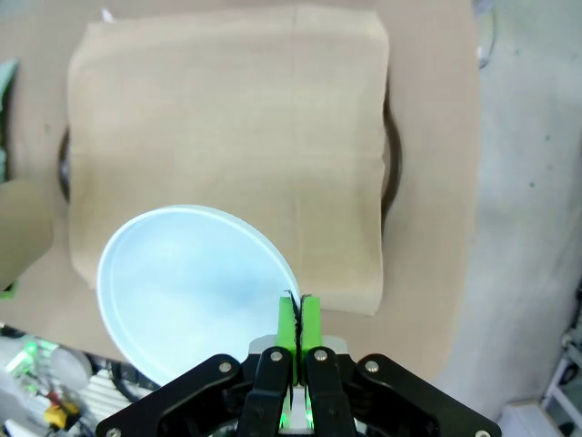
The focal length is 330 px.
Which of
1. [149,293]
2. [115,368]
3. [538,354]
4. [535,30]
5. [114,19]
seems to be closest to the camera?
[149,293]

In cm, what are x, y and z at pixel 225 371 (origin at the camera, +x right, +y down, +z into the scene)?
(-2.1, 4.7, 9.8)

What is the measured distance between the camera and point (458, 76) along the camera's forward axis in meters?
0.336

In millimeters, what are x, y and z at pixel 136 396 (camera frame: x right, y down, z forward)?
(-356, 393, 630)

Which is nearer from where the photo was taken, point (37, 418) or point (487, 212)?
point (37, 418)

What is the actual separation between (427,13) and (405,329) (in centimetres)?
40.2

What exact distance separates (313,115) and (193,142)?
141 mm

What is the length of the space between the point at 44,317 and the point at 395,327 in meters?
0.566

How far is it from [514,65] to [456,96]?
1.236 m

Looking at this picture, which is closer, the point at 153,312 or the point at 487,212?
the point at 153,312

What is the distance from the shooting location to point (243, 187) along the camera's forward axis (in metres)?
0.371

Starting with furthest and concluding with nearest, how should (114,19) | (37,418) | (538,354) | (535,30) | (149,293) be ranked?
(538,354) > (535,30) > (37,418) > (114,19) > (149,293)

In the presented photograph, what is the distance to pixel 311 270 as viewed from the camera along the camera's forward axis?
0.384m

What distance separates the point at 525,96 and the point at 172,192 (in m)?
1.506

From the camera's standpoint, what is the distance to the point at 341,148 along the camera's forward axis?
358 mm

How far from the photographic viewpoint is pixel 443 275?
15.13 inches

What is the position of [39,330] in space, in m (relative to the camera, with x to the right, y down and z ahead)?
(-0.456, 0.190, 0.452)

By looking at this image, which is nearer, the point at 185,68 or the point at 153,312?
the point at 153,312

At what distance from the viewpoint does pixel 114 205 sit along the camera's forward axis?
1.270ft

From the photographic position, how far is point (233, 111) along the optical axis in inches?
14.09

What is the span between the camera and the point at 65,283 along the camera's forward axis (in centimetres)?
42.5

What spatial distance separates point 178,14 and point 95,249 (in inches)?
12.91

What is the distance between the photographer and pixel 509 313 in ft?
4.427
